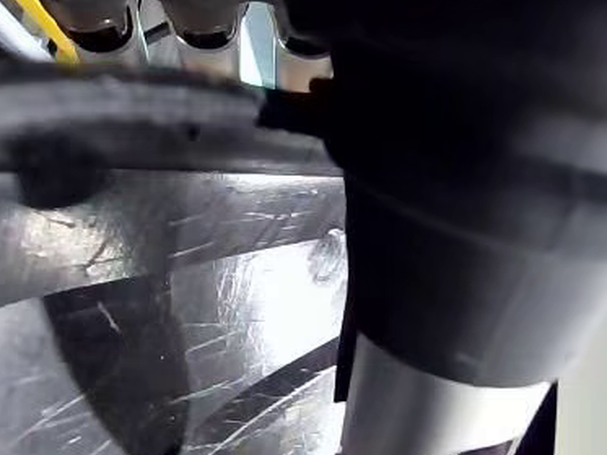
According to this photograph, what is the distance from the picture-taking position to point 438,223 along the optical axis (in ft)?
0.212

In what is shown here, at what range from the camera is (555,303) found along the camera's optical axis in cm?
7.3

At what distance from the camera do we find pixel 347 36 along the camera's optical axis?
0.068 metres

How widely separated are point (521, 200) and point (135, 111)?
78 millimetres

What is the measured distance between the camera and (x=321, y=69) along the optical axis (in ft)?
0.347

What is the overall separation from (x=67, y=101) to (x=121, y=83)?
0.037 feet

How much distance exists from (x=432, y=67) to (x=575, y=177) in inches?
0.87

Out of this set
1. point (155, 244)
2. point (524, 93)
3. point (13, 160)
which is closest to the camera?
point (524, 93)

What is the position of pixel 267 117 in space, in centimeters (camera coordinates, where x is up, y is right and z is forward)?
(2.5, -0.8, 11.3)

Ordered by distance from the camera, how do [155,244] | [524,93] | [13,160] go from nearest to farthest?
[524,93]
[13,160]
[155,244]

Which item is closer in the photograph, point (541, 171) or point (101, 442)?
point (541, 171)

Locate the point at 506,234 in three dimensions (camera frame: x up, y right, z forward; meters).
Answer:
(-0.001, 0.026, 0.063)

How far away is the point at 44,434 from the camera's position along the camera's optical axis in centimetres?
13.1

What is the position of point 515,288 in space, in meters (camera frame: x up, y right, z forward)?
(-0.009, 0.030, 0.069)

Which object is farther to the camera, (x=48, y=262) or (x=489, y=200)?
(x=48, y=262)

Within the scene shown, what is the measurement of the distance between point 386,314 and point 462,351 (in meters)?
0.013

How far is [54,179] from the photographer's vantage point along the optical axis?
101mm

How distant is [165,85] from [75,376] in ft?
0.261

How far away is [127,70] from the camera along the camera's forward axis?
10.3 cm

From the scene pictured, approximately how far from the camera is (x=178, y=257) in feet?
0.418

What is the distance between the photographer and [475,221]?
6.3cm

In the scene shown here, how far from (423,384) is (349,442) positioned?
0.109ft

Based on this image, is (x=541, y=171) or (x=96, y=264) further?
(x=96, y=264)
